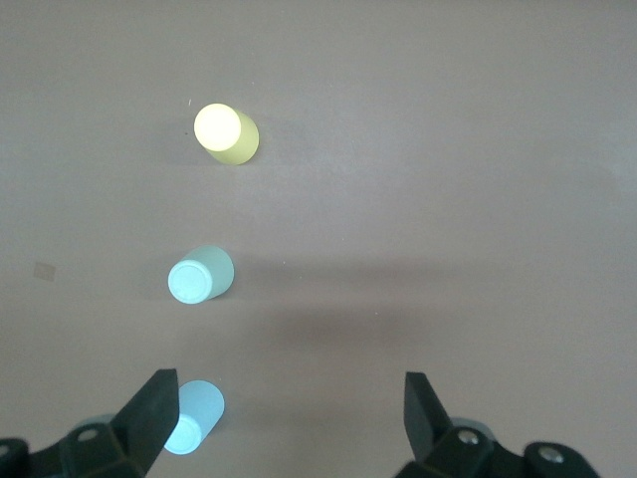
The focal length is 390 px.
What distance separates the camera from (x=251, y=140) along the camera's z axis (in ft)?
1.678

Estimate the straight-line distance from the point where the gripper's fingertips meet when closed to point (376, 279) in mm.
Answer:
409

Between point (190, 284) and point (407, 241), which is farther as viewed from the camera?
point (407, 241)

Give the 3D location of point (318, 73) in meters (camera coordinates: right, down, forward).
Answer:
(-0.004, -0.233, 0.535)

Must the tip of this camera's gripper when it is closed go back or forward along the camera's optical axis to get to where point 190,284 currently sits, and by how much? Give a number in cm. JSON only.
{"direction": "forward", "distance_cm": 31.3}

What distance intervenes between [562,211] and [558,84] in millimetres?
180

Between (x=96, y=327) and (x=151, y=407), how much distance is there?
0.531 m

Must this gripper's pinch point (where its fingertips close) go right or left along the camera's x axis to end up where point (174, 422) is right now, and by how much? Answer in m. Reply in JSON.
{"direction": "left", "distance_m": 0.045}

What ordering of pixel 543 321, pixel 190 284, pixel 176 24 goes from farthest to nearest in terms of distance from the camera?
pixel 543 321 → pixel 176 24 → pixel 190 284

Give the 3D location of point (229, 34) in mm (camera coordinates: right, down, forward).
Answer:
(-127, -286, 530)

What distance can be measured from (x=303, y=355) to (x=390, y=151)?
12.71 inches

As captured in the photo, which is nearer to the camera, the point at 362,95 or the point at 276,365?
the point at 362,95

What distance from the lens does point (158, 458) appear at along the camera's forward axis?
0.590 meters

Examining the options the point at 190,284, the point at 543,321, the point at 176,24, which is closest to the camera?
the point at 190,284

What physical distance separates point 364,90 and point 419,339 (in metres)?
0.368

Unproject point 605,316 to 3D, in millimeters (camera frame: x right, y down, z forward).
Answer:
(424, 113, 568)

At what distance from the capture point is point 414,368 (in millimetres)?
575

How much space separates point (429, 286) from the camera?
56.3 cm

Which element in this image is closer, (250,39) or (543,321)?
(250,39)

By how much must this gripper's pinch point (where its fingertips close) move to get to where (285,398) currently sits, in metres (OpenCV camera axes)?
(-0.043, 0.179, 0.416)

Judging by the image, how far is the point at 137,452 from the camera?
0.117 metres

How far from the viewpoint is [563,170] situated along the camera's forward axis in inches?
21.56

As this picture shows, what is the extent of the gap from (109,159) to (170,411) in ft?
1.659

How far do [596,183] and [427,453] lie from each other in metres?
0.586

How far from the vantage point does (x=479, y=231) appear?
0.556 m

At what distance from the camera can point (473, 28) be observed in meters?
0.529

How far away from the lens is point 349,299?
0.565m
